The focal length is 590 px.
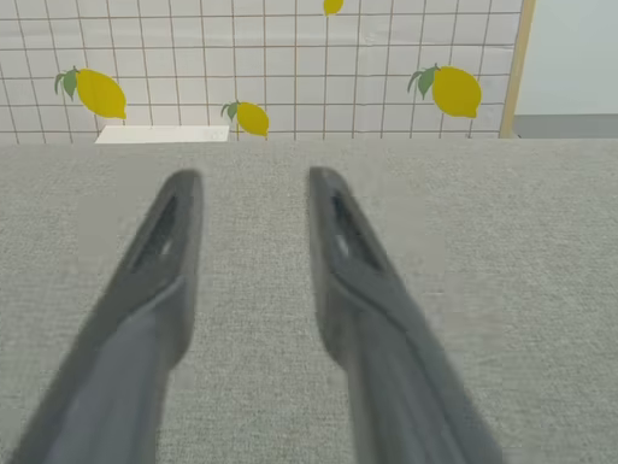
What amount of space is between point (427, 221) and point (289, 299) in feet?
0.364

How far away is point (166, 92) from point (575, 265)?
76.9cm

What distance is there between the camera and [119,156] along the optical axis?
17.76 inches

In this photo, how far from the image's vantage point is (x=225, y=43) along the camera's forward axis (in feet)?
3.019

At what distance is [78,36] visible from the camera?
894 millimetres

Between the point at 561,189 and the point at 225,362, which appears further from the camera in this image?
the point at 561,189

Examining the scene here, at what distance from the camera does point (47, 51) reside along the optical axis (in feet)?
2.968

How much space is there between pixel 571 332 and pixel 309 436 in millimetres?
138

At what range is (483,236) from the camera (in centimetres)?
36.4

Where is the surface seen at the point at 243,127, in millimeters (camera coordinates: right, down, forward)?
(-115, -182, 1009)

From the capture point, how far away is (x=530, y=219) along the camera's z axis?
1.253 feet

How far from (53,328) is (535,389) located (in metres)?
0.225

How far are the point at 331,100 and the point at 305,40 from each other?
0.377 feet

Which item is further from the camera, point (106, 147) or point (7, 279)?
point (106, 147)

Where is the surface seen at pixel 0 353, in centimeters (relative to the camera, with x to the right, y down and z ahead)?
(-15.0, 6.0, 27.8)

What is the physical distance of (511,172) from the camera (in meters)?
0.438

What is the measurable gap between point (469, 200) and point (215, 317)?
189 mm

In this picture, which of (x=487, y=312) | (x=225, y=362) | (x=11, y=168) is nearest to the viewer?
(x=225, y=362)

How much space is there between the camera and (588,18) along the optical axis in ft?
3.634

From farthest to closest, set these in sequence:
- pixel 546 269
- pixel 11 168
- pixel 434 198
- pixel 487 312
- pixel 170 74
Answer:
pixel 170 74
pixel 11 168
pixel 434 198
pixel 546 269
pixel 487 312

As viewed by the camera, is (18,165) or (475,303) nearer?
(475,303)

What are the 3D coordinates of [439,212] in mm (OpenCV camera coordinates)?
(79, -13, 385)

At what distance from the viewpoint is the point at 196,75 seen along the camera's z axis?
0.947m
